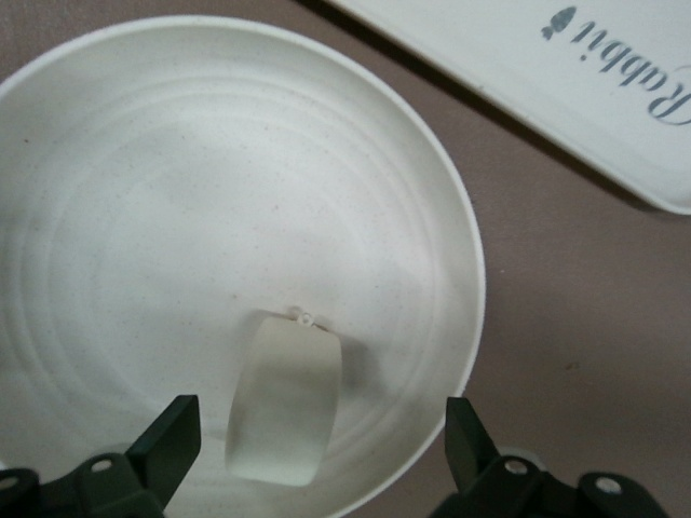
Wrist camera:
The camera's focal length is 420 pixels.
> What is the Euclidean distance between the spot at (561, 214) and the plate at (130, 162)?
18.2 cm
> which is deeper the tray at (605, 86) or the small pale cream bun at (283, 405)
the tray
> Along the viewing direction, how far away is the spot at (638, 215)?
19.2 cm
